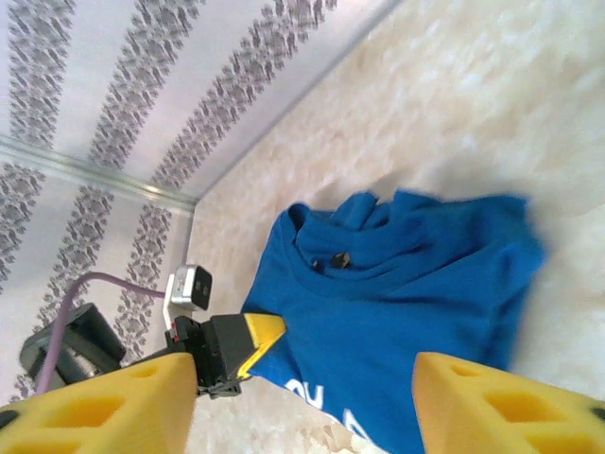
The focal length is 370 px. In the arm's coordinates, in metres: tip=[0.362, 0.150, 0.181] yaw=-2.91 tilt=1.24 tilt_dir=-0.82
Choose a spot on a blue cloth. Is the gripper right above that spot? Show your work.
Blue cloth: at (438, 274)
Going straight down, the gripper lands at: (595, 402)
Error right in the image ≈ -0.052 m
Error up in the image ≈ 0.078 m
Image right, in the arm's axes = (cos(yaw), sin(yaw)) = (cos(-2.91), sin(-2.91)) = (-0.973, -0.230)
Image up, in the arm's axes = (-sin(yaw), cos(yaw)) = (0.230, -0.973)
Move = error right × image right + error up × image up = -0.052 × (-0.973, -0.230) + 0.078 × (0.230, -0.973) = (0.069, -0.064) m
Goal = tip + move = (0.362, 0.150) + (0.069, -0.064) = (0.431, 0.086) m
Distance to move = √(0.069² + (-0.064)²) = 0.094 m
Lined up (within 0.02 m)? 0.094 ≥ 0.02, so no
